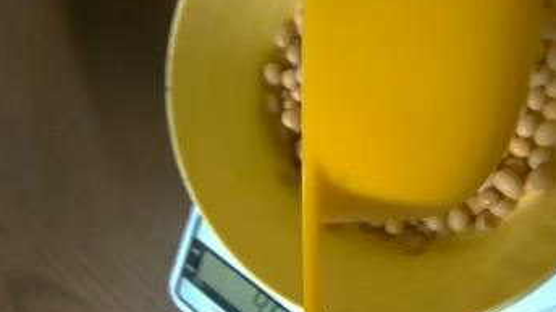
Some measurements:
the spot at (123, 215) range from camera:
29.0 cm
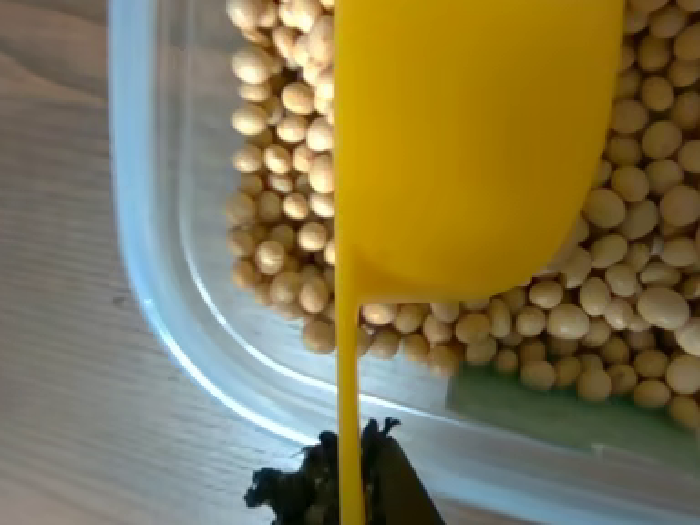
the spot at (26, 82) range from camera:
18.0 cm
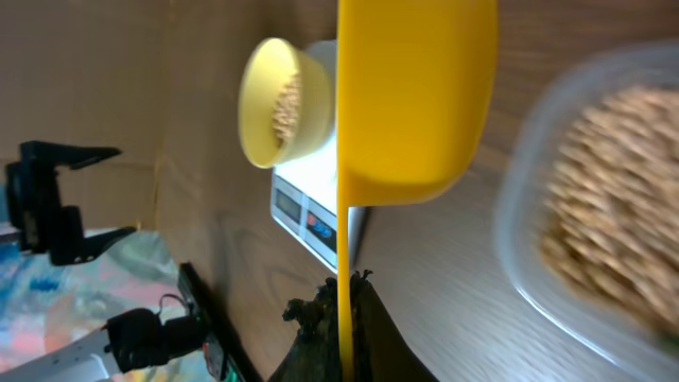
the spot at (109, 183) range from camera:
95.9 cm
